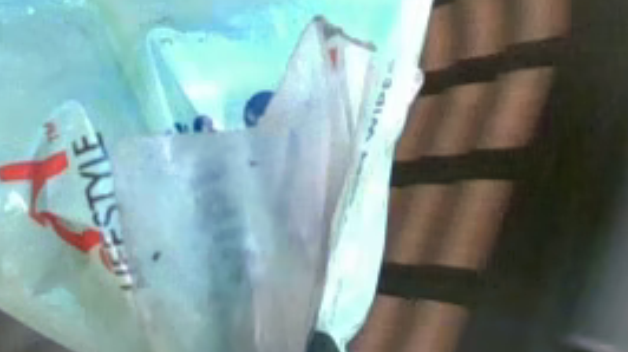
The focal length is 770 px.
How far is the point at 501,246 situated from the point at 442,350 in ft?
0.097

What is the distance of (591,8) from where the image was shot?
0.695 feet

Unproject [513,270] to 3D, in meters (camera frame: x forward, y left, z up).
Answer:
(0.191, -0.047, -0.022)

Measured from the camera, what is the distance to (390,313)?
0.221 meters

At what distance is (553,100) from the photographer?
21.1 centimetres

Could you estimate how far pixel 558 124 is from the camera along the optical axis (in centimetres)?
20.5

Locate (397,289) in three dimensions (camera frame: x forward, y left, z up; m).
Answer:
(0.224, -0.023, -0.032)

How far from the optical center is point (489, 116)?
0.231 metres

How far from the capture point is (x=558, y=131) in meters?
0.204

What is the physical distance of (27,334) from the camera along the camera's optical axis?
13.69 inches

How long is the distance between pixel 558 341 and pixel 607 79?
7.0 centimetres

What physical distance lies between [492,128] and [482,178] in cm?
1.7

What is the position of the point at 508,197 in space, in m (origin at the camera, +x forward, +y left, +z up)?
(0.206, -0.050, -0.005)

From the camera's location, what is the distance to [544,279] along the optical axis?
0.595 feet

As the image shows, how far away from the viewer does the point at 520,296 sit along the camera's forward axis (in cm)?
18.4
